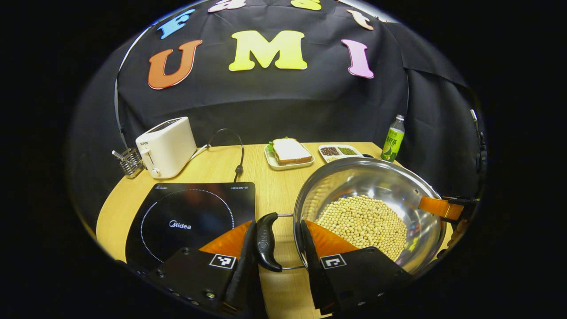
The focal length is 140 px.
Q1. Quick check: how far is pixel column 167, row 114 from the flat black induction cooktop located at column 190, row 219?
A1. 0.628 meters.

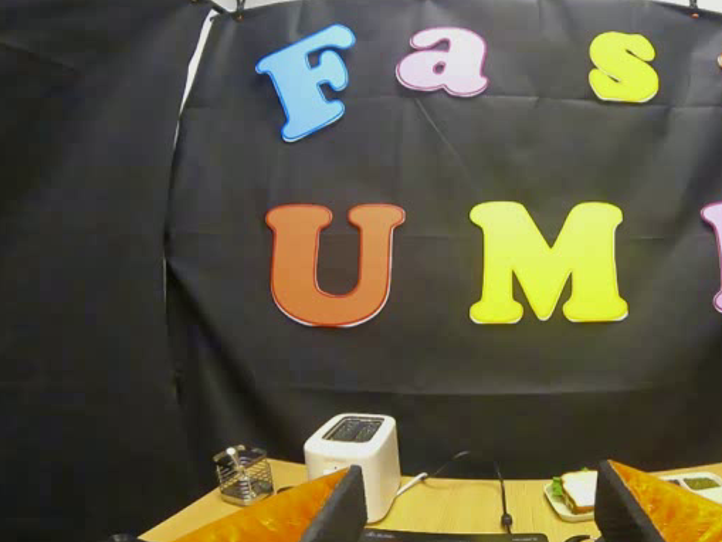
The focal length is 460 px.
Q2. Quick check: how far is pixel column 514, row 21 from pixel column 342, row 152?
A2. 0.641 meters.

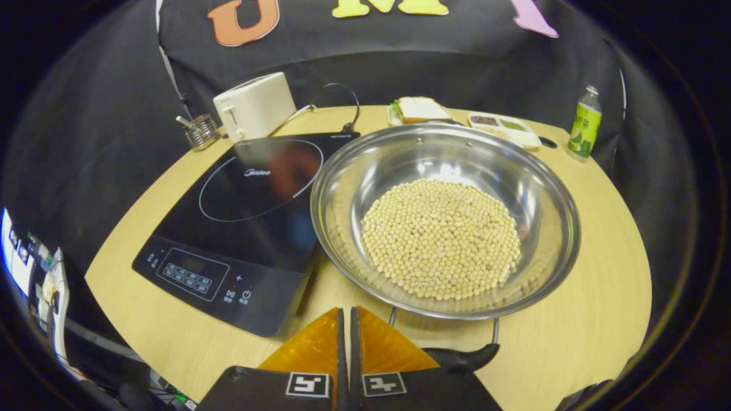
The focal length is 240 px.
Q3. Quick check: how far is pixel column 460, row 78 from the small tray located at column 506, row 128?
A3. 0.286 meters.

